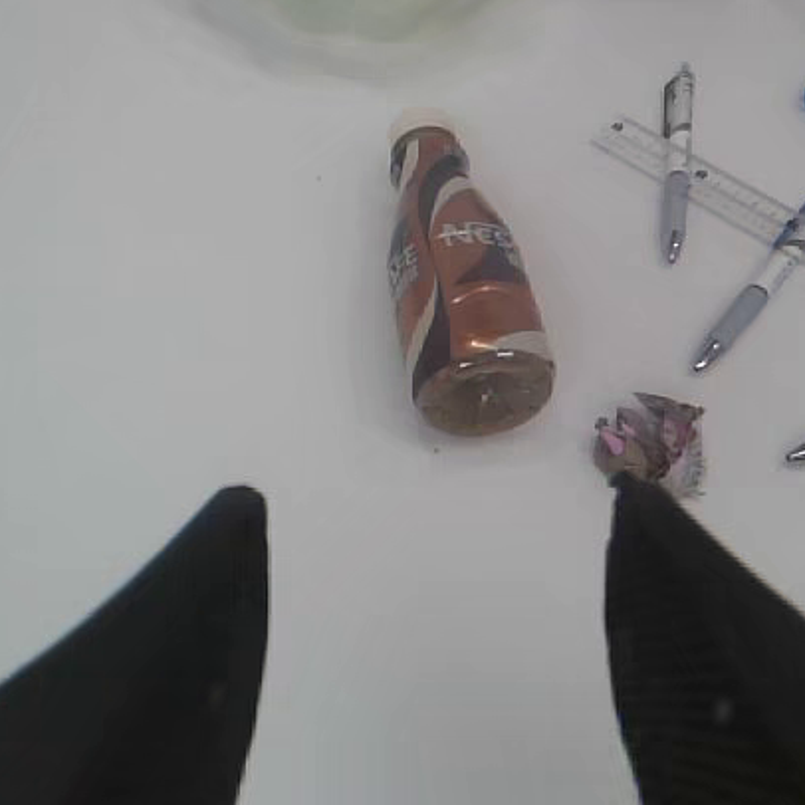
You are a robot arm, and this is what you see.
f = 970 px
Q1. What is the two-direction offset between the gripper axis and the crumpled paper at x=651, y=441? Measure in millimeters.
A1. right 86 mm, then down 117 mm

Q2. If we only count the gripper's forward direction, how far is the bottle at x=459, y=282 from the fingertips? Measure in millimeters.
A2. 253 mm

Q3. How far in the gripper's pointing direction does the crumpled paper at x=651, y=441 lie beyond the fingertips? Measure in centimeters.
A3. 23.4 cm

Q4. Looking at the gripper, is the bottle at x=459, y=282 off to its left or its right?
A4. right

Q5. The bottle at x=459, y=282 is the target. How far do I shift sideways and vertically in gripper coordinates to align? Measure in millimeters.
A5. right 11 mm, then down 58 mm

